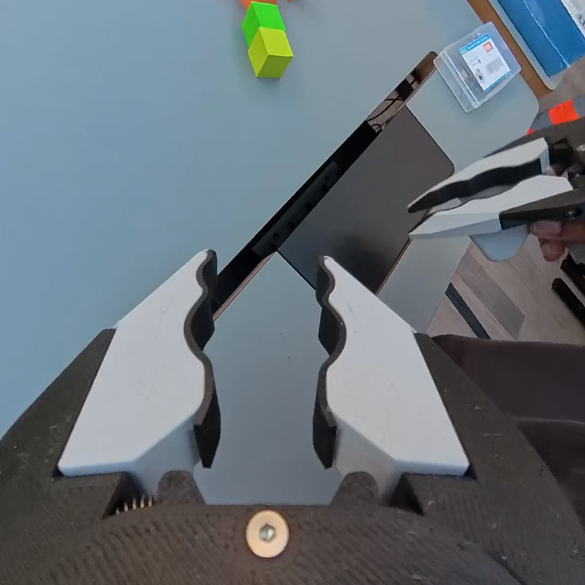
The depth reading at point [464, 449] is 6.7 cm.
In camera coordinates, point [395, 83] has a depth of 40.4 cm.
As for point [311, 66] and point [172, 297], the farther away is point [311, 66].
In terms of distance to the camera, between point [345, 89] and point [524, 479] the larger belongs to point [345, 89].
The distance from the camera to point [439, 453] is 6.6 cm.
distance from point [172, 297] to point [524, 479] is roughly 9.1 cm
